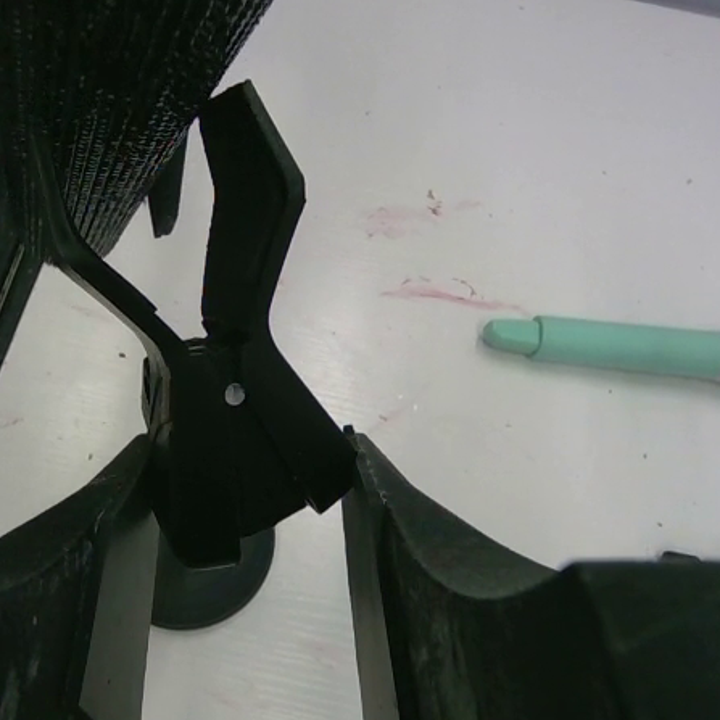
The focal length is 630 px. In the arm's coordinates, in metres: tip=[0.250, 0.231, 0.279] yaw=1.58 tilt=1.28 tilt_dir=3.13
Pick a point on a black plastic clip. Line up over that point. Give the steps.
Black plastic clip: pixel (237, 413)
Going straight down, the gripper lands at: (255, 451)
Offset right in the image ≈ -0.005 m
Offset up in the image ≈ 0.001 m
Image right, in the arm's axes = (cos(yaw), sin(yaw)) = (cos(1.58), sin(1.58)) = (-0.009, 1.000)
Image up, in the arm's axes = (-sin(yaw), cos(yaw)) = (-1.000, -0.009)
Move = offset right × image right + offset up × image up = -0.005 × (-0.009, 1.000) + 0.001 × (-1.000, -0.009) = (-0.001, -0.005) m
New position = tip + move = (0.250, 0.231) + (-0.001, -0.005) = (0.249, 0.226) m
Distance to move = √((-0.001)² + (-0.005)²) = 0.005 m
Lined up before moving (within 0.02 m)? 0.005 < 0.02, so yes
